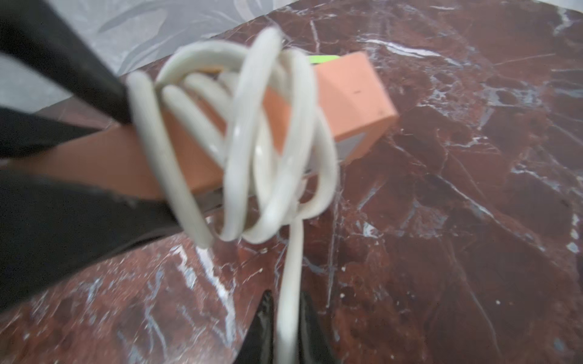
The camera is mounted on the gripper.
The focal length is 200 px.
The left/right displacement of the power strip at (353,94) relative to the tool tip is 27 millimeters right.
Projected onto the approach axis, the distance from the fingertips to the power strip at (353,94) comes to 27 millimeters.
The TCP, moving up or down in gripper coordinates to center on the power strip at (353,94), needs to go 81 millimeters up.
